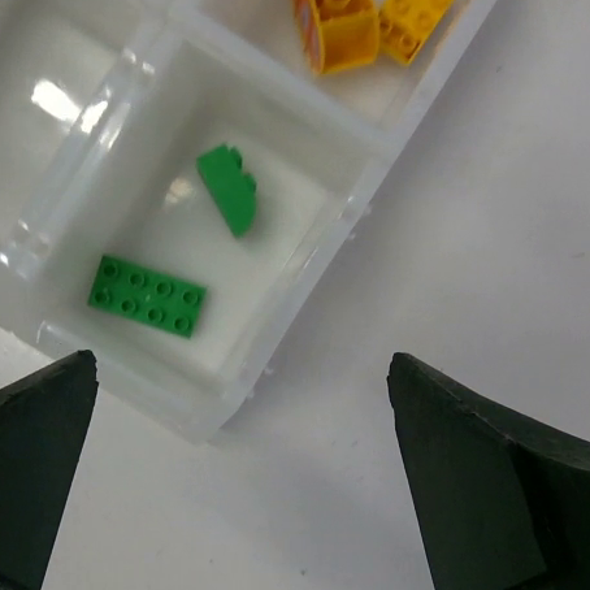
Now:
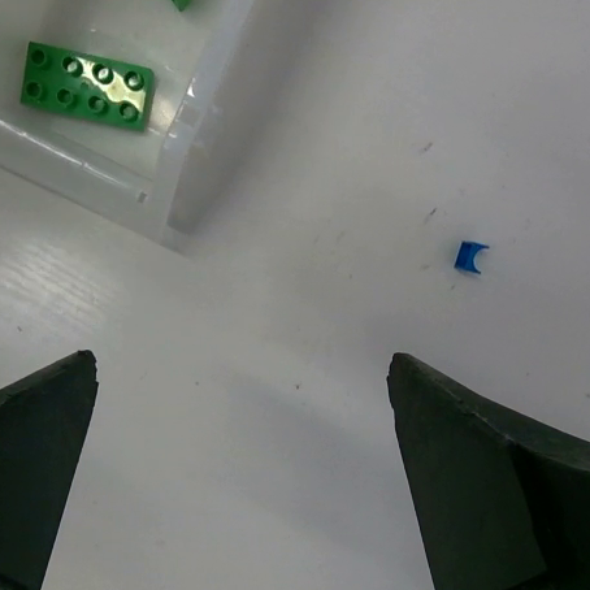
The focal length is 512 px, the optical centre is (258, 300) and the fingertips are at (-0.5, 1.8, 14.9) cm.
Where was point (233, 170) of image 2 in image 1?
[269, 380]
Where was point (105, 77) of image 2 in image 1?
[167, 293]
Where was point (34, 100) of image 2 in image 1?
[100, 305]
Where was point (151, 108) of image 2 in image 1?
[203, 322]
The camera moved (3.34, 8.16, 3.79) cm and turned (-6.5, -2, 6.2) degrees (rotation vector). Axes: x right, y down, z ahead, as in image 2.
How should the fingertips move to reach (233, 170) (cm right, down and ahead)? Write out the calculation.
Same point in image 1: (269, 380)
Lens distortion: small
Corrected for the turn = (269, 380) rotated by (6.5, 2, -6.2) degrees = (292, 319)
Shift in y = 319 − 170 = 149 px
Pixels from centre = 319 − 300 = 19 px
Depth = (focal length × move down − pixels from centre × move ahead) ÷ shift = (512 × 8.16 − 19 × 3.79) ÷ 149 = (4177.92 − 72.01) ÷ 149 = 4105.91 ÷ 149 = 27.6 cm
Right of the camera = (x − centre x) × depth ÷ focal length = (233 − 258) × 27.6 ÷ 512 = -1.3 cm
Down from the camera = (y − centre y) × depth ÷ focal length = (170 − 300) × 27.6 ÷ 512 = -7.0 cm
From the fingertips = (right, down, depth) − fingertips = (-1.3, -7.0, 27.6) − (-0.5, 1.8, 14.9) = (-0.8, -8.8, 12.7) cm
Between the fingers? no
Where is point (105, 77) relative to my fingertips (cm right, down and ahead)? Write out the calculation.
Same point in image 1: (167, 293)
Lens distortion: small
Corrected for the turn = (167, 293) rotated by (6.5, 2, -6.2) degrees = (181, 244)
Shift in y = 244 − 77 = 167 px
Pixels from centre = 244 − 300 = -56 px
Depth = (focal length × move down − pixels from centre × move ahead) ÷ shift = (512 × 8.16 − (-56) × 3.79) ÷ 167 = (4177.92 − (-212.24)) ÷ 167 = 4390.16 ÷ 167 = 26.3 cm
Right of the camera ≈ -7.9 cm
Down from the camera ≈ -11.6 cm
From the fingertips = (right, down, depth) − fingertips = (-7.9, -11.6, 26.3) − (-0.5, 1.8, 14.9) = (-7.4, -13.4, 11.4) cm
Between the fingers? no
